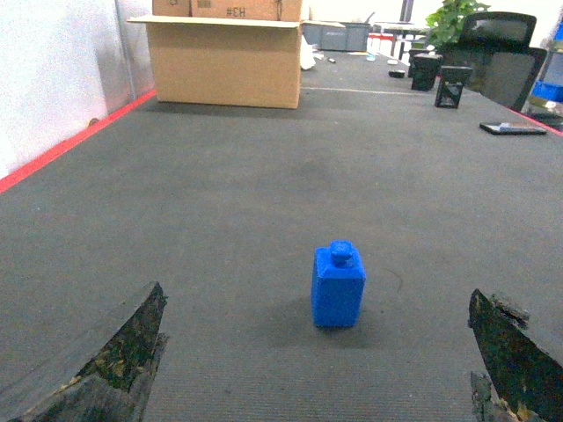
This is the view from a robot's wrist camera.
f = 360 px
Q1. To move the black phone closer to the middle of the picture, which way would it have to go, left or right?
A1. left

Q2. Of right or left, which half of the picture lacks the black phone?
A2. left

